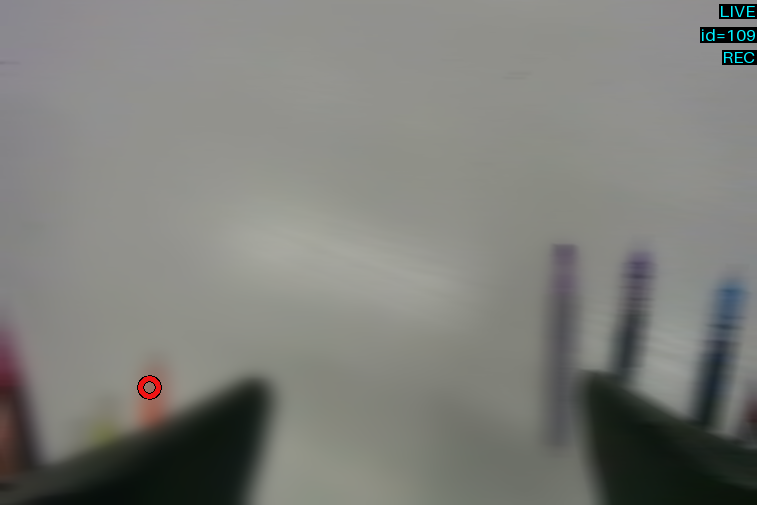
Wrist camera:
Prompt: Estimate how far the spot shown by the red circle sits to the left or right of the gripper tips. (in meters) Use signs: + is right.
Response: -0.163

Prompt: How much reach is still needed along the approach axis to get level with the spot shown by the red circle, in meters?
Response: 0.088

